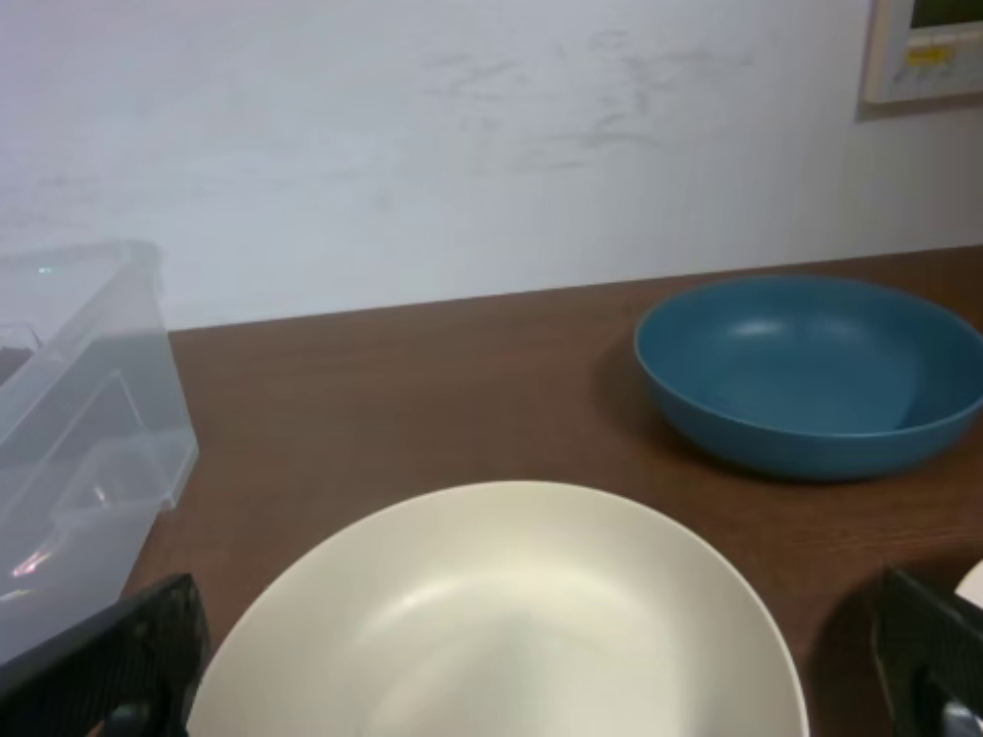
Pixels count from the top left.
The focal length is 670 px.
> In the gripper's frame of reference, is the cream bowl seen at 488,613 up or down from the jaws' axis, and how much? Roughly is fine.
0.15 m down
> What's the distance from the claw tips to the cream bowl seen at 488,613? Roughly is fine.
0.21 m
